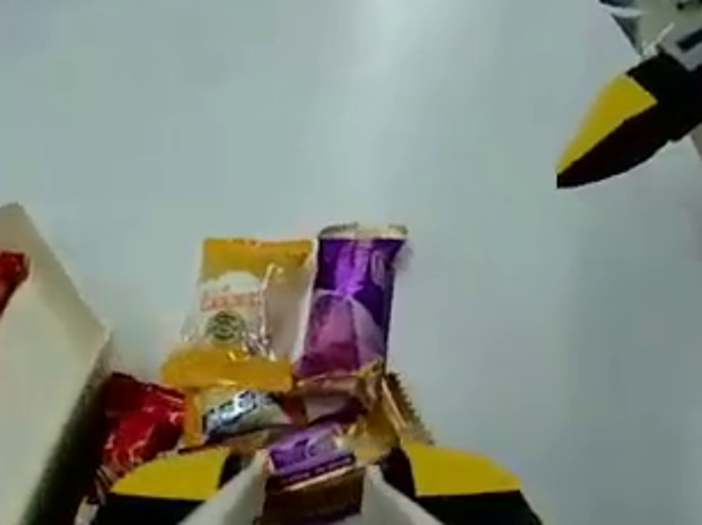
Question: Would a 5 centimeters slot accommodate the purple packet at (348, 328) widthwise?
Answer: yes

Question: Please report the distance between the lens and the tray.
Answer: 15.7 centimeters

